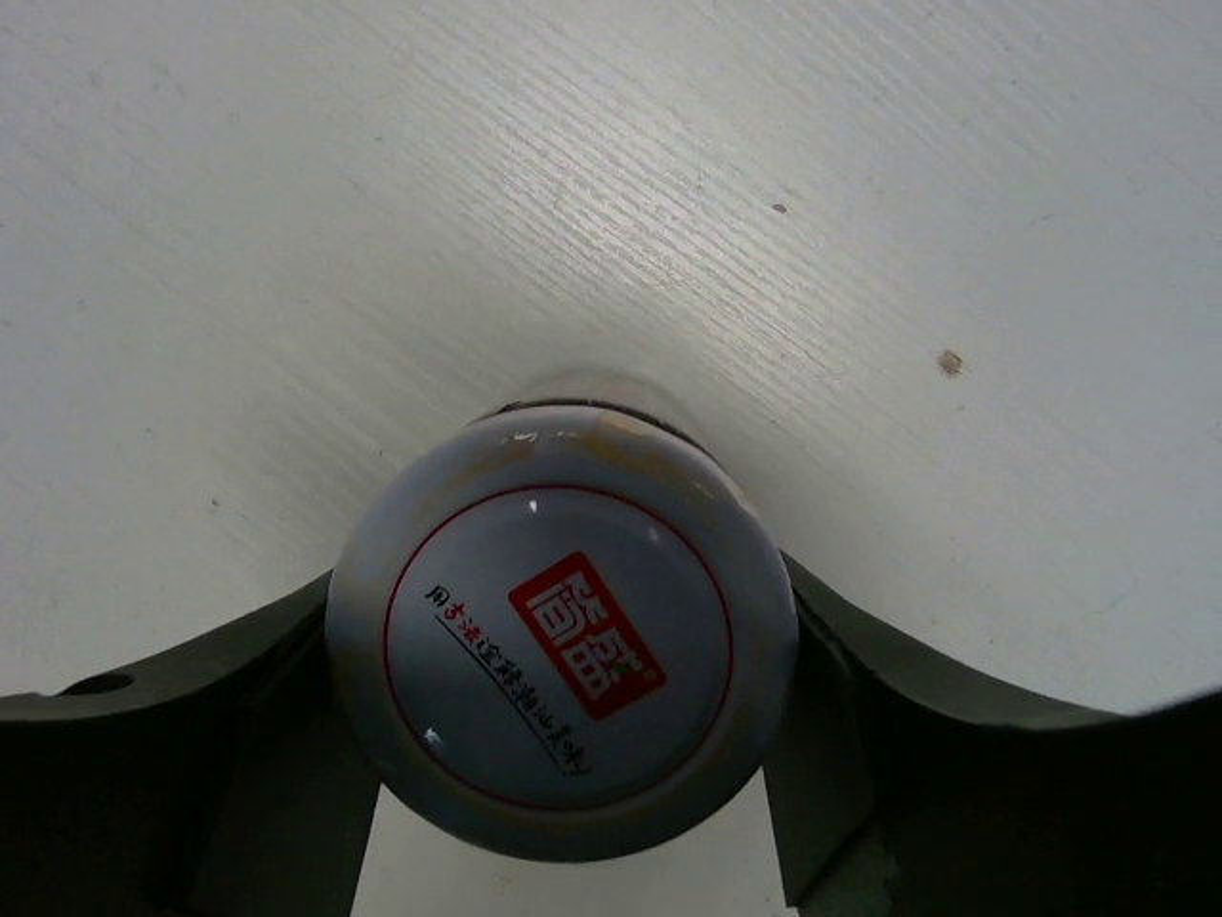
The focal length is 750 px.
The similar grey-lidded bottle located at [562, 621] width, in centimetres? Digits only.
6.0
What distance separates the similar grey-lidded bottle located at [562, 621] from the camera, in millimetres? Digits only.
92
